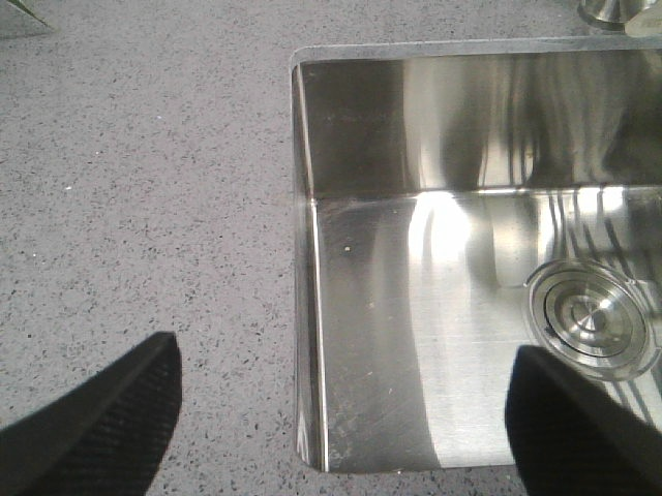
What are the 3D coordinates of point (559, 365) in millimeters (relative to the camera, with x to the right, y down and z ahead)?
(47, 27, 100)

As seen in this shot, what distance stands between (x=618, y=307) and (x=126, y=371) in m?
0.551

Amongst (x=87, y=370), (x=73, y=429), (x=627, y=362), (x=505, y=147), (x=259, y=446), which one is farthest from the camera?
(x=505, y=147)

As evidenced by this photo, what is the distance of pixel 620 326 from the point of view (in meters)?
0.512

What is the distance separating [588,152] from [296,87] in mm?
342

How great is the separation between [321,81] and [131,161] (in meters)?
0.189

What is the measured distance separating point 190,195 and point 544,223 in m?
0.413

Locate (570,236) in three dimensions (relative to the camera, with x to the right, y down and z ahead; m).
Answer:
(0.279, 0.011, 0.569)

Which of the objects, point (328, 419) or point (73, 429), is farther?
point (328, 419)

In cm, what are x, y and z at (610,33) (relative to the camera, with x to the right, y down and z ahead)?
(25.8, -17.1, 45.3)

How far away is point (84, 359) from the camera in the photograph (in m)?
0.284

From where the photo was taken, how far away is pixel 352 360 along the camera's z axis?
485 millimetres

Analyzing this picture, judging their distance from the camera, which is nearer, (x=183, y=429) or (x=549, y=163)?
(x=183, y=429)

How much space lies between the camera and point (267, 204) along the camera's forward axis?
346 millimetres

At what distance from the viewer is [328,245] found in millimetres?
559

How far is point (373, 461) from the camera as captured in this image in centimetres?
44.3

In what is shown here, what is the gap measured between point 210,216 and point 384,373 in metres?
0.240

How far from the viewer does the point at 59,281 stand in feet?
1.026

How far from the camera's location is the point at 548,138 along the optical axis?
544 mm

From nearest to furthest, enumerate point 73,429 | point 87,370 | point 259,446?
point 73,429 < point 259,446 < point 87,370

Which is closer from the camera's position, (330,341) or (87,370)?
(87,370)

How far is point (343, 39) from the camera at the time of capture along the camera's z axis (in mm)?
451

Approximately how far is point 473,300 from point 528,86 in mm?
216
